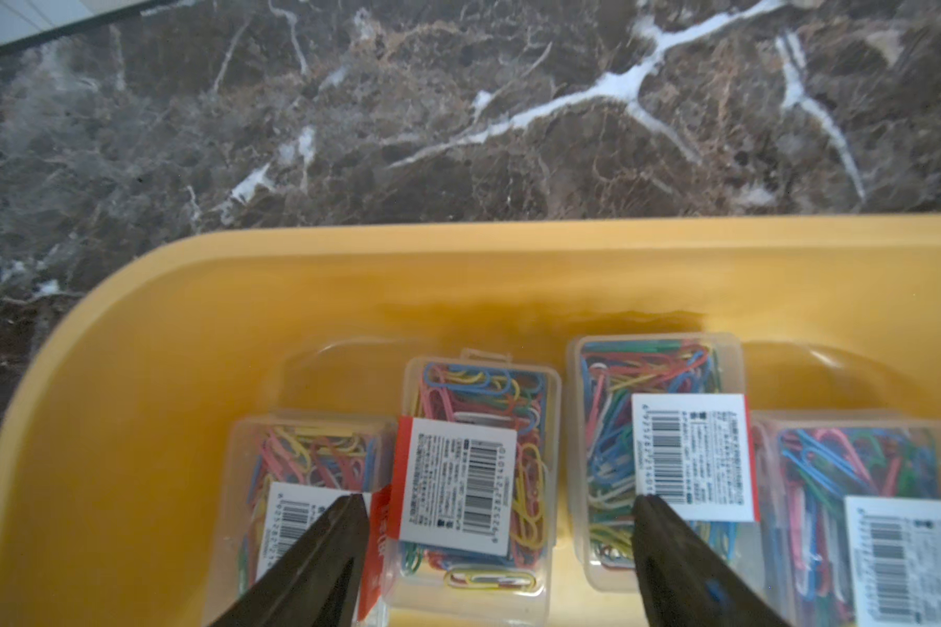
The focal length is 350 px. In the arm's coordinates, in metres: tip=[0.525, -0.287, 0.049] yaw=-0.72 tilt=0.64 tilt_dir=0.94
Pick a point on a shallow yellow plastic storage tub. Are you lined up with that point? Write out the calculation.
Shallow yellow plastic storage tub: pixel (862, 305)
Going straight down, the gripper lands at: (499, 504)
Offset right in the image ≈ 0.101 m
Offset up in the image ≈ 0.052 m
Image right, in the arm's axes = (cos(yaw), sin(yaw)) = (cos(-0.72), sin(-0.72)) = (0.752, -0.659)
Image up, in the arm's axes = (-sin(yaw), cos(yaw)) = (0.659, 0.752)
Move = offset right × image right + offset up × image up = 0.101 × (0.752, -0.659) + 0.052 × (0.659, 0.752) = (0.110, -0.027) m
Target = tip + move = (0.525, -0.287) + (0.110, -0.027) = (0.635, -0.314) m
Length of the move = √(0.110² + (-0.027)²) = 0.113 m
Lined up (within 0.02 m)? 0.113 ≥ 0.02, so no
